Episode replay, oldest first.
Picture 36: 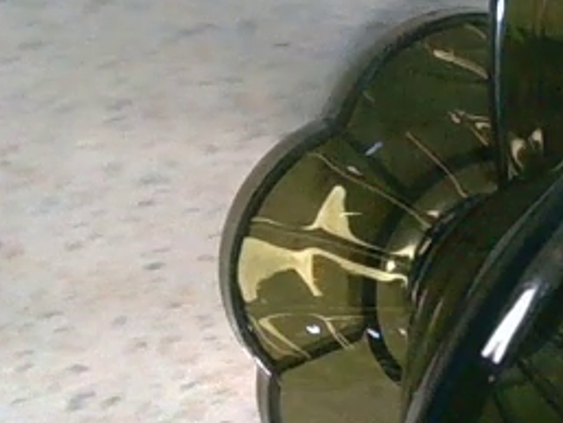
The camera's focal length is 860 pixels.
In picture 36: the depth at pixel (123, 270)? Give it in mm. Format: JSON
{"answer_mm": 276}
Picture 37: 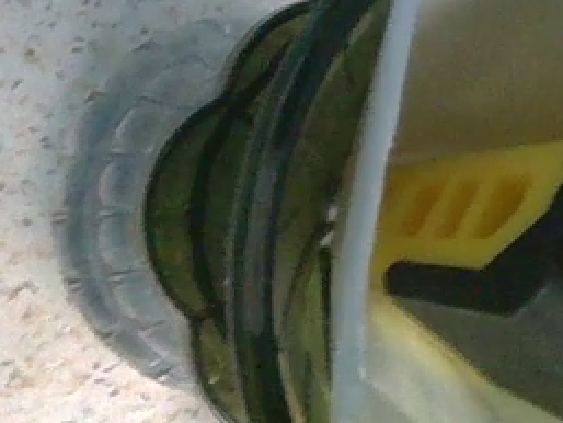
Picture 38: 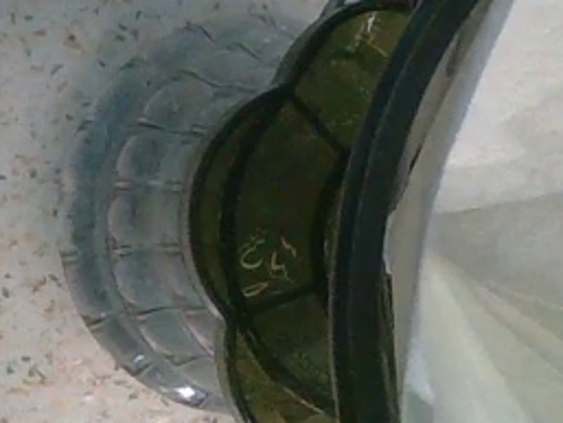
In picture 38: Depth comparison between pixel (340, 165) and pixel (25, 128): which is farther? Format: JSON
{"answer": "pixel (25, 128)"}
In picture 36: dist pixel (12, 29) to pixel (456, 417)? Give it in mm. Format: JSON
{"answer_mm": 223}
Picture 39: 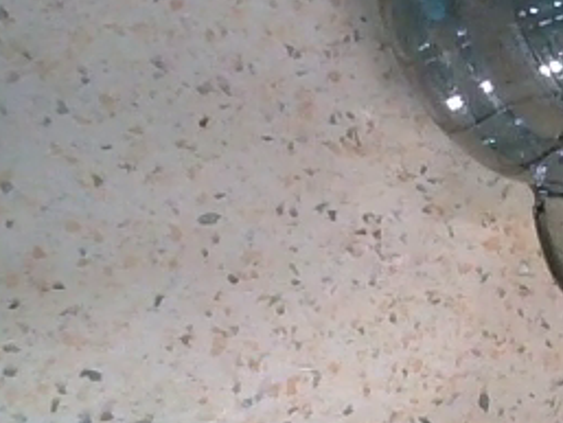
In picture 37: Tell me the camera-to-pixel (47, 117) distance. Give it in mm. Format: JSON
{"answer_mm": 251}
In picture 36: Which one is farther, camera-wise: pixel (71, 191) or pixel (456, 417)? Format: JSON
{"answer": "pixel (71, 191)"}
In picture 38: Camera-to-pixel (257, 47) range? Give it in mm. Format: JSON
{"answer_mm": 258}
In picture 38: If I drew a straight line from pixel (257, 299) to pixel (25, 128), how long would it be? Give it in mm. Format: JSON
{"answer_mm": 109}
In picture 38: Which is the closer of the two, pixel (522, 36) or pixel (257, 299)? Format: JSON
{"answer": "pixel (522, 36)"}
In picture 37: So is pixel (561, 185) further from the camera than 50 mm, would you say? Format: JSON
{"answer": true}
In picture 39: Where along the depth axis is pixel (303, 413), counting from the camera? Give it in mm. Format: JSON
{"answer_mm": 195}
